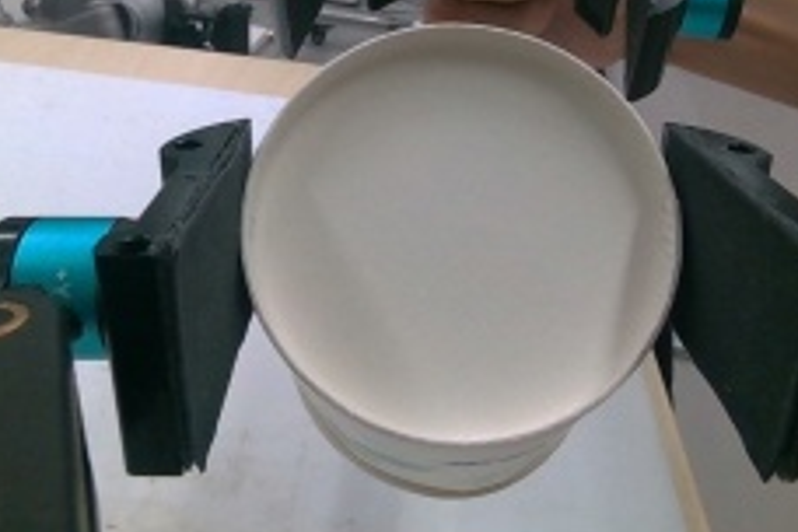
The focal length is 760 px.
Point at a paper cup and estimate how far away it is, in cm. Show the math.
Location: (463, 204)
Opposite edges: (298, 97), (606, 393)
Apparent span = √((606 − 298)² + (393 − 97)²) = 427 px
Physical span ≈ 4.7 cm
Depth = focal length × physical span / apparent span = 760 × 4.7 / 427 = 8.4 cm
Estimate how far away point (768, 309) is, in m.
0.071
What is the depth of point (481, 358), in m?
0.079
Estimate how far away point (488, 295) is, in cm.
8.1
